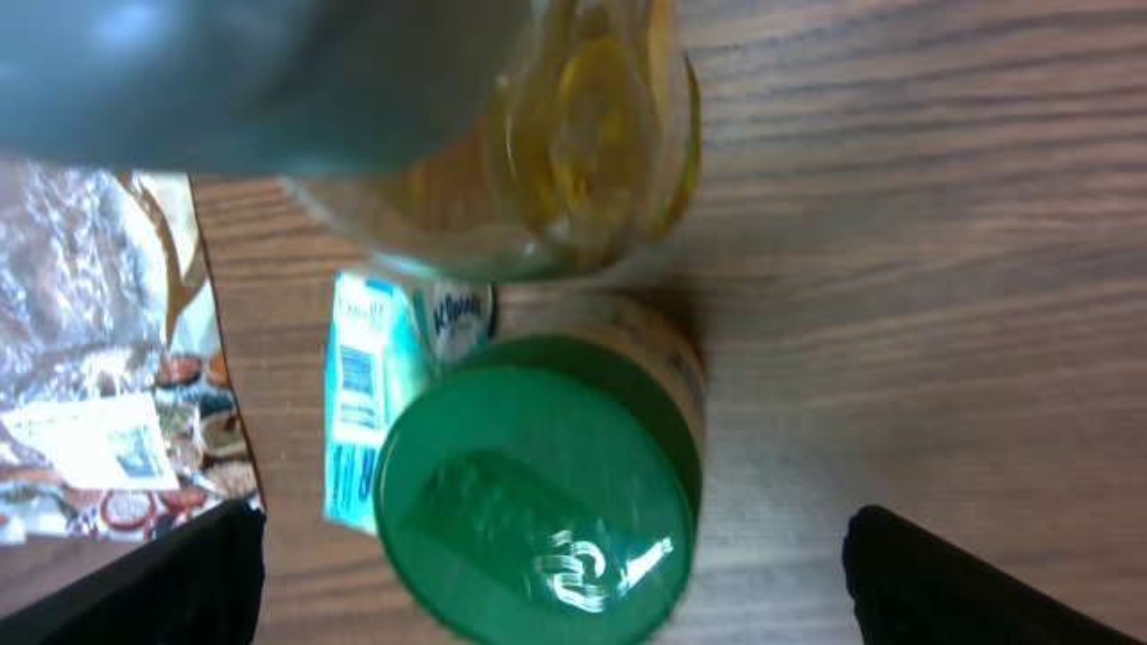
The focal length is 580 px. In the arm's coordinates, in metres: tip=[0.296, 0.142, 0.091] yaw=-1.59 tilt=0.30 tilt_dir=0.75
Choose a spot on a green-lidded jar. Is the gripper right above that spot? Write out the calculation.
Green-lidded jar: pixel (540, 475)
Going straight down, the gripper lands at: (584, 488)
Gap right in the picture ≈ -0.009 m
Gap up in the picture ≈ 0.002 m
Picture right, in the arm's axes = (cos(yaw), sin(yaw)) = (cos(-1.59), sin(-1.59)) = (-0.019, -1.000)
Picture up, in the arm's axes = (-sin(yaw), cos(yaw)) = (1.000, -0.019)
Move = gap right × picture right + gap up × picture up = -0.009 × (-0.019, -1.000) + 0.002 × (1.000, -0.019) = (0.002, 0.009) m
Target = tip + move = (0.296, 0.142) + (0.002, 0.009) = (0.298, 0.151) m
Length of the move = √(0.002² + 0.009²) = 0.009 m
Lined up (within 0.02 m)? 0.009 < 0.02, so yes
